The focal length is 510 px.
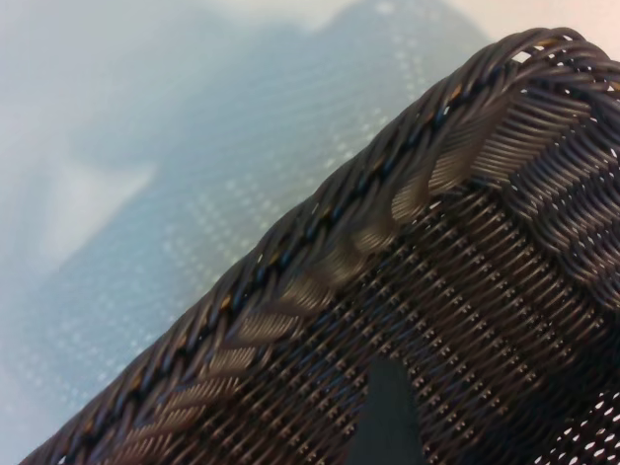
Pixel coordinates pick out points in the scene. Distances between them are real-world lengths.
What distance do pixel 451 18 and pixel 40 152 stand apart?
0.192 m

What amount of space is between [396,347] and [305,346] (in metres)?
0.041

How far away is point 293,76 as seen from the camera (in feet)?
0.751

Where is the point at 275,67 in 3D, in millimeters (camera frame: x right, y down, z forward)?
(-15, -74, 229)

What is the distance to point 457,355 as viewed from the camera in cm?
23.4

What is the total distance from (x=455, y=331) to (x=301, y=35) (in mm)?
151

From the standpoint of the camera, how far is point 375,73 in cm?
22.7

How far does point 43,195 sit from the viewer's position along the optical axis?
0.751 ft

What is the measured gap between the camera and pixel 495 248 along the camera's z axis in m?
0.229

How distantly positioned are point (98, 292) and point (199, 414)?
0.232ft

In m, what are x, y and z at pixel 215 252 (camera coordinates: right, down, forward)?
(-0.043, 0.009, 0.232)

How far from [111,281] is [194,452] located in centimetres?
8.5

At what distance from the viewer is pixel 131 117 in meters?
0.228

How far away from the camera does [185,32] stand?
227 mm

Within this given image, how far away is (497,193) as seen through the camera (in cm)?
22.6

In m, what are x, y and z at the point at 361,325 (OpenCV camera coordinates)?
(0.023, 0.042, 0.230)

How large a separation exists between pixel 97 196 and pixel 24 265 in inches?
1.72

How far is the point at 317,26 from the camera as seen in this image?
0.228m
